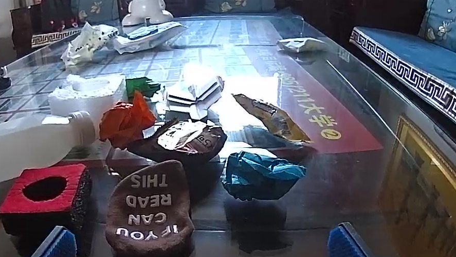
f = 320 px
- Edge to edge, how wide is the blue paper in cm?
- 3.4 cm
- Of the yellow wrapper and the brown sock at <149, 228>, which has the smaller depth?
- The brown sock
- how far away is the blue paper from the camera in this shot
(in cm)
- 22.6 cm
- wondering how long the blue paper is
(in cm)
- 5.4 cm
